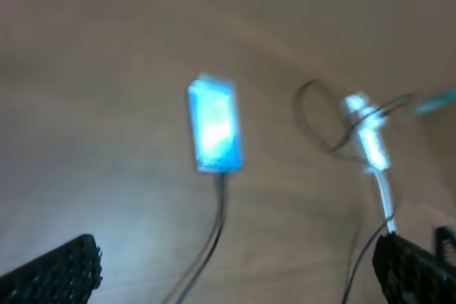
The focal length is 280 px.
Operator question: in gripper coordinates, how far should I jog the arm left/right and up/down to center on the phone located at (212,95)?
Left by 32 mm / down by 48 mm.
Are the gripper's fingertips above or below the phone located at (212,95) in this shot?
Below.
